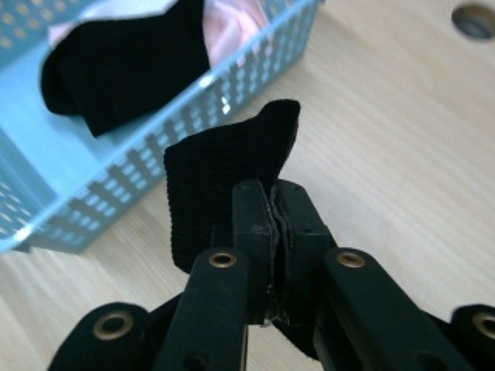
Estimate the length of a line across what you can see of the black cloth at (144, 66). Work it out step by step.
Real size ≈ 13.7 cm
Edge pixels: (43, 90), (205, 52)
Size in pixels = √((205 - 43)² + (90 - 52)²) = 166 px
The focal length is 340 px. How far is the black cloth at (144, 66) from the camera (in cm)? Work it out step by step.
Distance from the camera = focal length · real size / size in pixels = 340 · 13.7 / 166 = 28.1 cm
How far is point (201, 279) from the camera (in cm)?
6.6
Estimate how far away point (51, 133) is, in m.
0.292
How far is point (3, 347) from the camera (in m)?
0.237
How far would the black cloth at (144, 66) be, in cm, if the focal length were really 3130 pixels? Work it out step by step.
Distance from the camera = focal length · real size / size in pixels = 3130 · 13.7 / 166 = 258.3 cm
